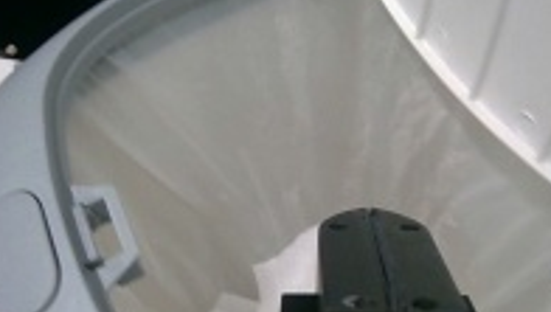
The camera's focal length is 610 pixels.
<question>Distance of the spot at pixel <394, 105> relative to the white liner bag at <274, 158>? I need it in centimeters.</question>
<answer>5.5 cm</answer>
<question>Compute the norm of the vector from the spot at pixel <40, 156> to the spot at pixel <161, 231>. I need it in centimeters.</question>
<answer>7.4 cm</answer>
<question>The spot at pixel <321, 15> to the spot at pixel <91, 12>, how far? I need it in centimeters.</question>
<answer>8.5 cm</answer>
